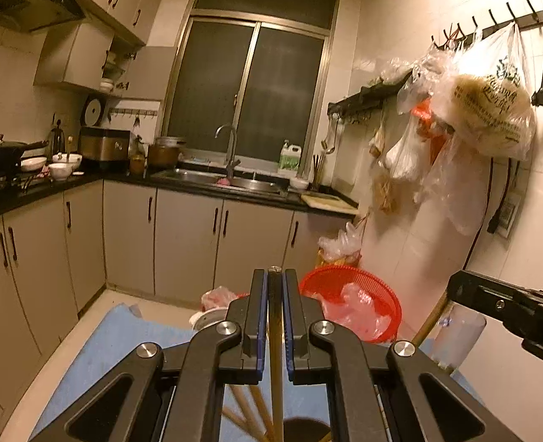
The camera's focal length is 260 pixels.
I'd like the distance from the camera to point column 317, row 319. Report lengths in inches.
3.5 in from the camera.
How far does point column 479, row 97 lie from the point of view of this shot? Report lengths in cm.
It's 34.1 cm away.
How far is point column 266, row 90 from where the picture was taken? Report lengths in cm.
I'd estimate 176.3 cm.
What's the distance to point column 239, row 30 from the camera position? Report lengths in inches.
Maybe 62.5 in.
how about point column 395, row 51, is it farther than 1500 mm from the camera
no
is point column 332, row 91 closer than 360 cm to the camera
yes
